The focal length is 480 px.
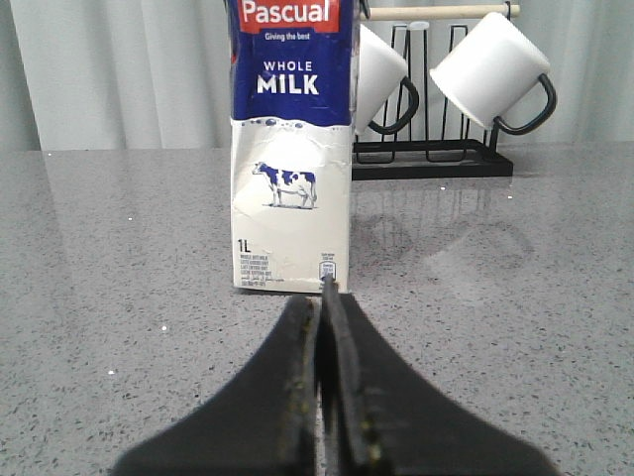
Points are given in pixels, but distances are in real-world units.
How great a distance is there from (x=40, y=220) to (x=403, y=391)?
464mm

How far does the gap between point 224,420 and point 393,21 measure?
1.800ft

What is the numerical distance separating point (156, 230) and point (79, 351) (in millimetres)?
171

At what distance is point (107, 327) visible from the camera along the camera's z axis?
287 millimetres

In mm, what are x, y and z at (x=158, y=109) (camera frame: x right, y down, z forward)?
(-230, -153, 703)

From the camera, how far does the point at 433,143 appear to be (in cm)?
65.3

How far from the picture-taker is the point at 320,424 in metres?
0.210

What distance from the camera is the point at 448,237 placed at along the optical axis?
0.397 meters

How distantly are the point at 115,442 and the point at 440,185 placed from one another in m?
0.404

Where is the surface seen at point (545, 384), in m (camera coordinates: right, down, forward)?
(0.109, 0.081, 0.235)

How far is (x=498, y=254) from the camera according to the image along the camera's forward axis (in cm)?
36.8

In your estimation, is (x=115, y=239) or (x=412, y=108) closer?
(x=115, y=239)

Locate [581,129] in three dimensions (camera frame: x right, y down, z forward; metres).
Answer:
(0.387, -0.127, 0.721)

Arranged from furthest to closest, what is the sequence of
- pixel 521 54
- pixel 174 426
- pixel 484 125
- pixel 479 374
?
pixel 484 125, pixel 521 54, pixel 479 374, pixel 174 426

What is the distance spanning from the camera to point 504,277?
0.333 metres

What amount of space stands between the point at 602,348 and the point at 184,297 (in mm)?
245

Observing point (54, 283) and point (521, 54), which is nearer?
point (54, 283)

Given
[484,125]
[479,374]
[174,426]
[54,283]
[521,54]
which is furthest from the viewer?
[484,125]

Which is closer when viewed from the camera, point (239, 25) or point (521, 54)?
point (239, 25)

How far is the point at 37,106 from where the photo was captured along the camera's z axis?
2.296ft

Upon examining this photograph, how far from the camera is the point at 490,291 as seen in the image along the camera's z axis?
12.48 inches

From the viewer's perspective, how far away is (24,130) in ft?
2.365

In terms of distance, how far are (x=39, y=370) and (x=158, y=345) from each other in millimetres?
59
